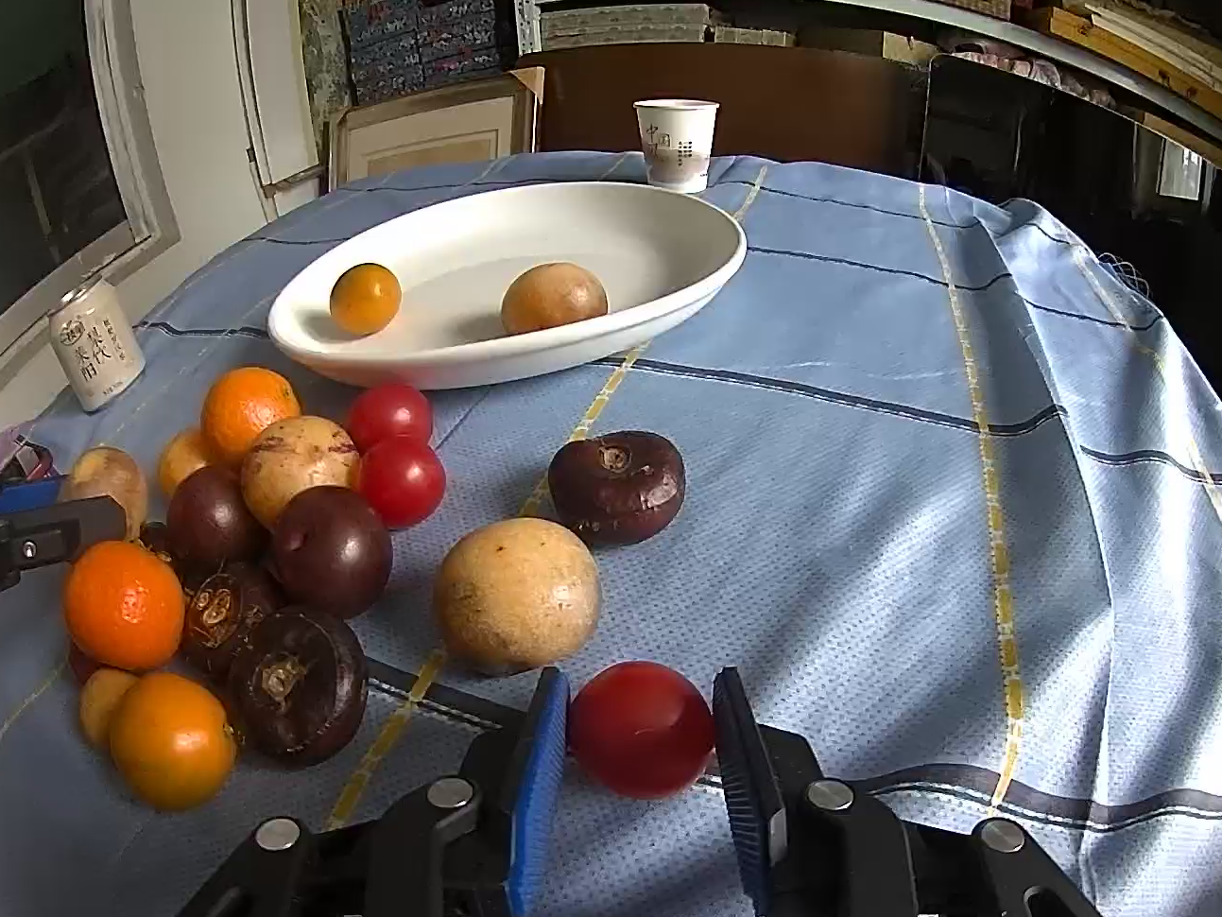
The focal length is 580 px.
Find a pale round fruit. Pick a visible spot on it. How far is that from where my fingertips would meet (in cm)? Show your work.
Where the fingertips would meet: pixel (647, 698), depth ≈ 12.9 cm
Pale round fruit: pixel (514, 594), depth ≈ 13.6 cm
Forward = object depth - fingertip depth = 13.6 - 12.9 = 0.7 cm
Right of the fingertips ≈ -3.2 cm
Down from the fingertips ≈ -2.3 cm
Distance = sqrt(forward^2 + right^2 + down^2) = sqrt(0.7^2 + (-3.2)^2 + (-2.3)^2) = 4.0 cm
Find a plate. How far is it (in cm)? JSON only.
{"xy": [640, 233], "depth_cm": 33.3}
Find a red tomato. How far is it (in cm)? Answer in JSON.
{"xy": [640, 735], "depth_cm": 11.6}
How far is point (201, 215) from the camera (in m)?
0.964
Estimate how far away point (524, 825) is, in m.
0.077
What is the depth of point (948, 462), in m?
0.200
